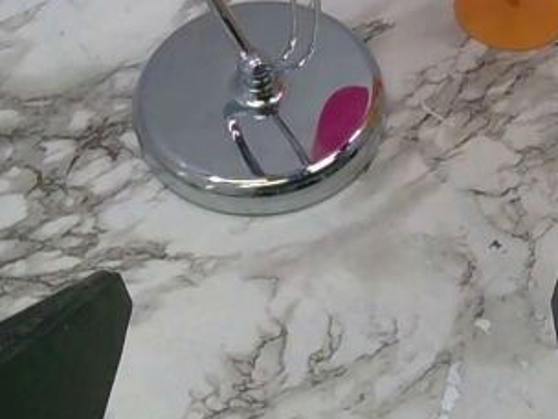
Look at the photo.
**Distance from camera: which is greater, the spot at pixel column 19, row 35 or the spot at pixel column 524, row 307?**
the spot at pixel column 19, row 35

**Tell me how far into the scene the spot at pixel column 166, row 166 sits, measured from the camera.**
0.399 m

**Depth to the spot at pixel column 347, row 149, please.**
0.394 m

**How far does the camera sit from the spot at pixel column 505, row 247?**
0.375 m

